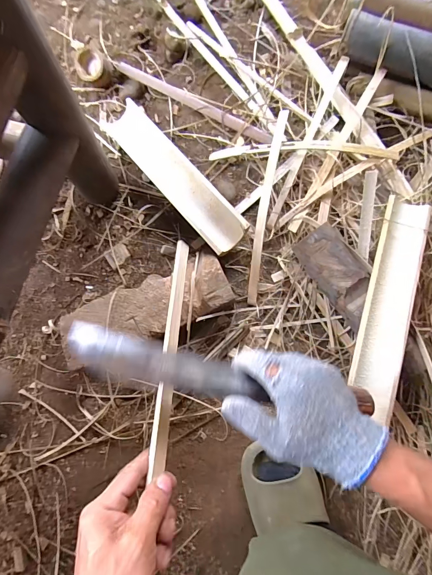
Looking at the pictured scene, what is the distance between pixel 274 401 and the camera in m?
0.313

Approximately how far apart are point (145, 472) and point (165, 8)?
817 mm

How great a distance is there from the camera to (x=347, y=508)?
20.07 inches

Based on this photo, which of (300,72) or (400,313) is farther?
(300,72)

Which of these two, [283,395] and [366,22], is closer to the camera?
[283,395]

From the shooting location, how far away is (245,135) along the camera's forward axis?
0.626m

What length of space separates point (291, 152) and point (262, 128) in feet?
0.252

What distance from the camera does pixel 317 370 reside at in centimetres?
32.5

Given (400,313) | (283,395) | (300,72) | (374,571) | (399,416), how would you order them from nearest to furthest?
1. (374,571)
2. (283,395)
3. (400,313)
4. (399,416)
5. (300,72)

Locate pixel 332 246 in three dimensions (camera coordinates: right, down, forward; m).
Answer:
(0.183, -0.064, 0.507)

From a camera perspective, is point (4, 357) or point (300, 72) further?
point (300, 72)

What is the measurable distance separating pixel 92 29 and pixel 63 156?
433mm

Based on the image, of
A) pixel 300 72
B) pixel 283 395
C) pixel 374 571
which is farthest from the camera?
pixel 300 72

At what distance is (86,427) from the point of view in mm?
540

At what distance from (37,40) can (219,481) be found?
0.619m

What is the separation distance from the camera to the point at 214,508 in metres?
0.509

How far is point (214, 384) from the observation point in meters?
0.317

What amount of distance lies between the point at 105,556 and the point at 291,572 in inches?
5.39

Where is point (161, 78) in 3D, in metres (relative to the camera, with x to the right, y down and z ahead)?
(-0.112, -0.430, 0.665)

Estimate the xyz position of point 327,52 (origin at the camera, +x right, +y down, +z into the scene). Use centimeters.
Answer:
(23.3, -49.3, 67.8)

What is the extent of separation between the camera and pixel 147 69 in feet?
2.167

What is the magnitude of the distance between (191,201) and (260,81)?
0.287 m

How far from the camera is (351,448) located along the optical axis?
29.4 centimetres
